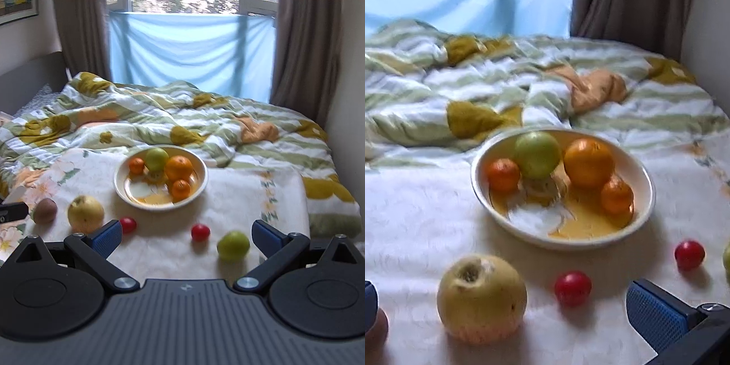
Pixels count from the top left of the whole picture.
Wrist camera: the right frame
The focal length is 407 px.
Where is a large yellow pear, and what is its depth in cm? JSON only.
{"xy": [482, 298], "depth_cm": 27.8}
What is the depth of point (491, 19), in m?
1.51
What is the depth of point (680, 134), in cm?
89.8
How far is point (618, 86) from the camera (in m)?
1.02
